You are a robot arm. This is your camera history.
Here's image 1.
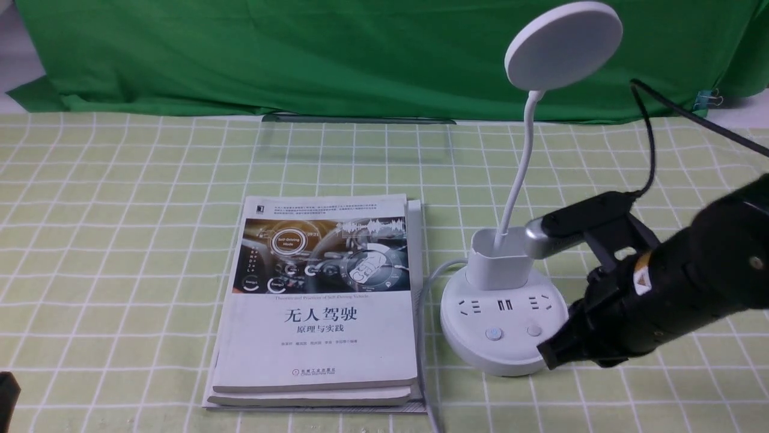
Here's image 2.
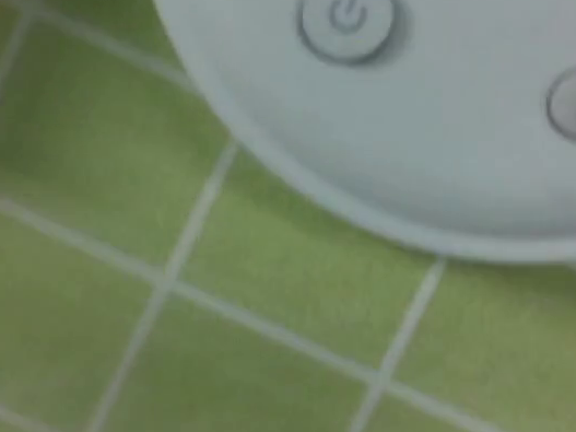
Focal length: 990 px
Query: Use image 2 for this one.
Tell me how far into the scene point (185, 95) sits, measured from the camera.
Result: Roughly 7.8 in.
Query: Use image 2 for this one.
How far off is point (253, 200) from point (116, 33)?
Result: That's roughly 1.7 in.
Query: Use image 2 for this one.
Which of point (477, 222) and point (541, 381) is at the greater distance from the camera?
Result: I think point (541, 381).
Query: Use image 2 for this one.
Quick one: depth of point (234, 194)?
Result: That's 7.8 in.
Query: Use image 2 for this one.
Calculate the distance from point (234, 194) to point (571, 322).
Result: Estimated: 2.8 in.
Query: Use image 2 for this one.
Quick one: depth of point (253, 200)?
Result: Maybe 7.8 in.
